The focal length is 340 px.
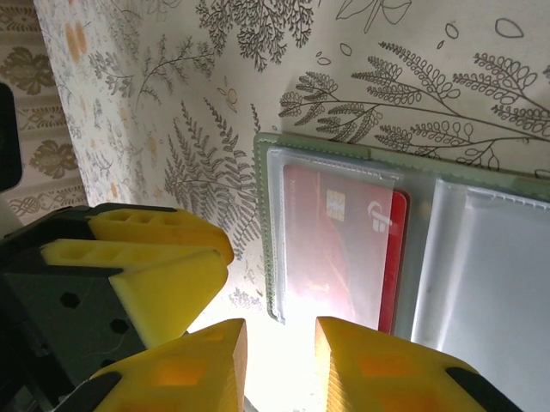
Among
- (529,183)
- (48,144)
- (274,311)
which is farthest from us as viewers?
(48,144)

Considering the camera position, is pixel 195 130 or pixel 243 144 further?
pixel 195 130

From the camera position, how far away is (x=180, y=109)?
0.701 feet

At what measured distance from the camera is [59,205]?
1.982 feet

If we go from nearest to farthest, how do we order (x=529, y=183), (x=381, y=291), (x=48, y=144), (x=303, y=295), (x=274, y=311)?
(x=529, y=183) < (x=381, y=291) < (x=303, y=295) < (x=274, y=311) < (x=48, y=144)

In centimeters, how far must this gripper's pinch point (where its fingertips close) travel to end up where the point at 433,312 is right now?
5.2

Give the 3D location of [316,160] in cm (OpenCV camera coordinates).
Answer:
(1.4, -1.7, 12.4)

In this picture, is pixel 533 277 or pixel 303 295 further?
pixel 303 295

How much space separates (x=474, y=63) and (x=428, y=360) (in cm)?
7.3

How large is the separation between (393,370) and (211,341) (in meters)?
0.040

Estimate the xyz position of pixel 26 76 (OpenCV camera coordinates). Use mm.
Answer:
(-390, -200, 515)

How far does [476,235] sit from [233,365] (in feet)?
0.235

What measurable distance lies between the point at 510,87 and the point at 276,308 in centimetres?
14.8

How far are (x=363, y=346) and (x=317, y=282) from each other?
74mm

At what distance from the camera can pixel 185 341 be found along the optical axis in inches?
3.00

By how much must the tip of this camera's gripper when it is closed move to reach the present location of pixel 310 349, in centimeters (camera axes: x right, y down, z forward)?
(1.7, 4.2, 8.8)

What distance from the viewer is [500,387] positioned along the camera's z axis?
0.098 meters

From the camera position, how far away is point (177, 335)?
122mm

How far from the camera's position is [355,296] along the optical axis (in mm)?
131

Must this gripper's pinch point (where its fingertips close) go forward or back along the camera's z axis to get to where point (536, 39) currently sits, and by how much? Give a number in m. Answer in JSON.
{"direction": "back", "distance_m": 0.018}

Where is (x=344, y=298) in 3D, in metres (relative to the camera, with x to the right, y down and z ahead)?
(0.027, 0.038, 0.136)

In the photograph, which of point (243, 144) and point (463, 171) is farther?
point (243, 144)

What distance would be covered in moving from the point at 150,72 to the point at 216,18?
93mm

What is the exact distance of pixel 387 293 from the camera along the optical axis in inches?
4.67

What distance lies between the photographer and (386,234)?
0.365 feet

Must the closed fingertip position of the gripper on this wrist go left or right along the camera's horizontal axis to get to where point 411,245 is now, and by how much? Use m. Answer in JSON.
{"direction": "right", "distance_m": 0.041}

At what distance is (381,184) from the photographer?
0.350ft
